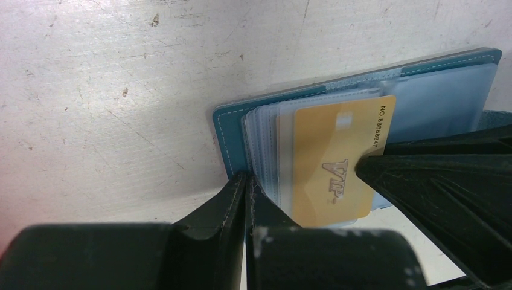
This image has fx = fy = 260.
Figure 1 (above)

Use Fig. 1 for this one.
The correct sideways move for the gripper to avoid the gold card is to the left.
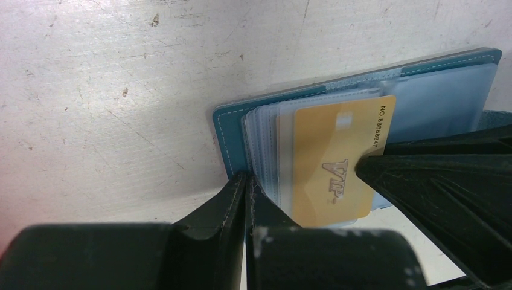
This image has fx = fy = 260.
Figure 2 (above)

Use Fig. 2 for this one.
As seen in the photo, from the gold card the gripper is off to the left.
